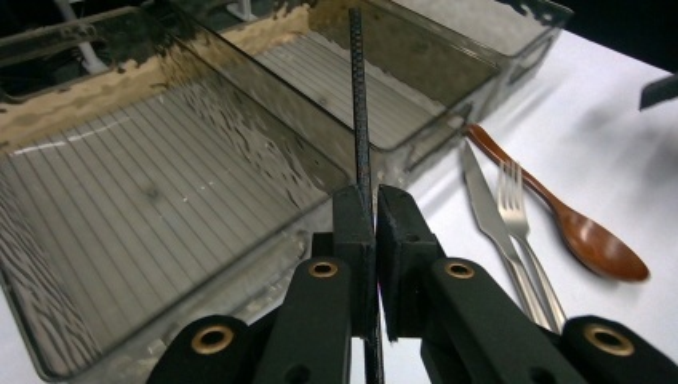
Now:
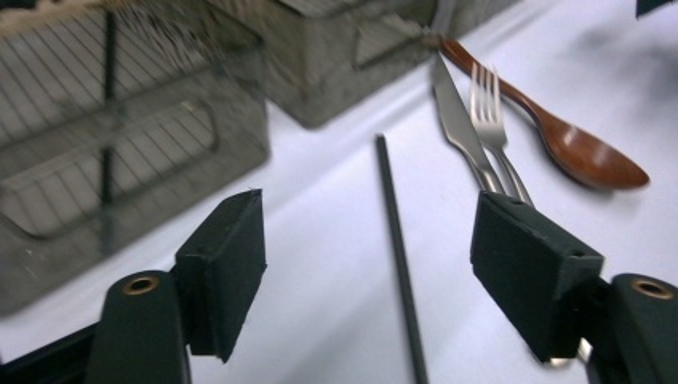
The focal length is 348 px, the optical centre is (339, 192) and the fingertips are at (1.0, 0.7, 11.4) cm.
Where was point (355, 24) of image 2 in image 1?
[414, 143]
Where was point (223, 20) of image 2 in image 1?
[310, 150]
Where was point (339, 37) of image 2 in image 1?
[400, 155]
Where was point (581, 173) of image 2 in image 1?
[593, 265]
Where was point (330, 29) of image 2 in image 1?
[396, 154]
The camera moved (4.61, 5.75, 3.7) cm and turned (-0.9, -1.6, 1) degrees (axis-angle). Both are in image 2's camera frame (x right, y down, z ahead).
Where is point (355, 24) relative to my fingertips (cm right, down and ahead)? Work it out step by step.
In image 1: (414, 143)
Lens distortion: small
Corrected for the turn = (414, 143) rotated by (0.9, 1.6, -1) degrees = (423, 136)
Disparity in y = 136 - 24 = 112 px
Pixels from centre = 136 - 192 = -56 px
Depth = (focal length * move down - pixels from centre * move ahead) / disparity = (348 * 5.75 - (-56) * 3.7) / 112 = (2001 - (-207.2)) / 112 = 2208.2 / 112 = 19.7 cm
Right of the camera = (x - centre x) * depth / focal length = (355 - 339) * 19.7 / 348 = 0.9 cm
Down from the camera = (y - centre y) * depth / focal length = (24 - 192) * 19.7 / 348 = -9.5 cm
From the fingertips = (right, down, depth) - fingertips = (0.9, -9.5, 19.7) - (1.0, 0.7, 11.4) = (-0.1, -10.2, 8.3) cm
Between the fingers? no
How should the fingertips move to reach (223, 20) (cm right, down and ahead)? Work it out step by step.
In image 1: (310, 150)
Lens distortion: small
Corrected for the turn = (310, 150) rotated by (0.9, 1.6, -1) degrees = (319, 145)
Disparity in y = 145 - 20 = 125 px
Pixels from centre = 145 - 192 = -47 px
Depth = (focal length * move down - pixels from centre * move ahead) / disparity = (348 * 5.75 - (-47) * 3.7) / 125 = (2001 - (-173.9)) / 125 = 2174.9 / 125 = 17.4 cm
Right of the camera = (x - centre x) * depth / focal length = (223 - 339) * 17.4 / 348 = -5.8 cm
Down from the camera = (y - centre y) * depth / focal length = (20 - 192) * 17.4 / 348 = -8.6 cm
From the fingertips = (right, down, depth) - fingertips = (-5.8, -8.6, 17.4) - (1.0, 0.7, 11.4) = (-6.8, -9.3, 6.0) cm
Between the fingers? no
